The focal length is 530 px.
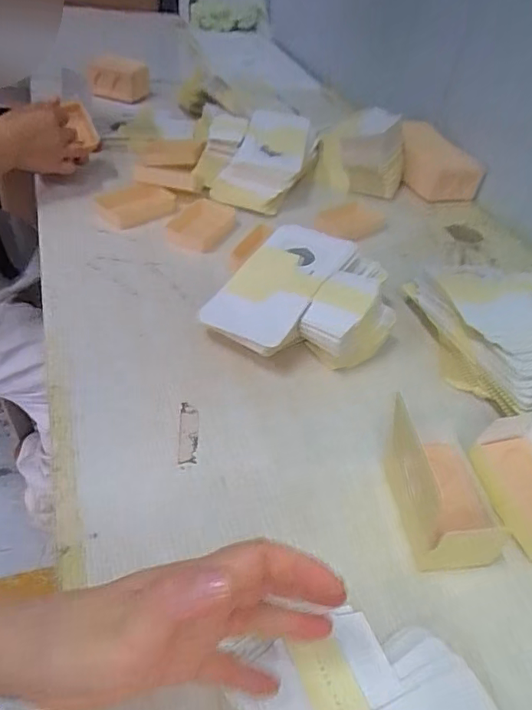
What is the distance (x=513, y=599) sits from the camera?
15.42 inches

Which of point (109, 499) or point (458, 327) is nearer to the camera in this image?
point (109, 499)

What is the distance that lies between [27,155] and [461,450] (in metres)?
0.619

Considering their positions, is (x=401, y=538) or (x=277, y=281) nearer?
(x=401, y=538)

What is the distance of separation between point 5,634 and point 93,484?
0.678 ft

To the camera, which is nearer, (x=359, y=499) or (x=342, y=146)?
(x=359, y=499)

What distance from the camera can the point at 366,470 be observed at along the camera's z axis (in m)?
0.444

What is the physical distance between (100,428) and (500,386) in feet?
1.255

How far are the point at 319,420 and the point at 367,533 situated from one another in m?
0.111

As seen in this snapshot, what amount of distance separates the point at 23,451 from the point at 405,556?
83.6 cm

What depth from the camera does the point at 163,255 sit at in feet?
2.215

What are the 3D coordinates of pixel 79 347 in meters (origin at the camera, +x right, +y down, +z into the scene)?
(-0.195, -0.008, 0.548)

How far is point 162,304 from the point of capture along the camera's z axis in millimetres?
596

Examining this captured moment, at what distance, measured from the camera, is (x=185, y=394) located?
1.641 ft

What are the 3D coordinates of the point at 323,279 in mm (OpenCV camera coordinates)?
(60, -80, 557)

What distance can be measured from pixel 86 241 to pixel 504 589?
604mm

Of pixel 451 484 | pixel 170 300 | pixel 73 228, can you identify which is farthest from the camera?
pixel 73 228

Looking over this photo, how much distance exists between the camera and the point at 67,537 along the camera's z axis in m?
0.385

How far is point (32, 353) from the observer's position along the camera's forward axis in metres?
0.786

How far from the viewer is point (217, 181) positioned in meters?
0.782

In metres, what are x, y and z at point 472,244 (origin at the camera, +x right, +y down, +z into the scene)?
(0.307, -0.163, 0.784)

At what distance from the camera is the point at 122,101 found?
42.43 inches

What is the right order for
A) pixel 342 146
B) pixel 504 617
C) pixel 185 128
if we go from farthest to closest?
1. pixel 185 128
2. pixel 342 146
3. pixel 504 617
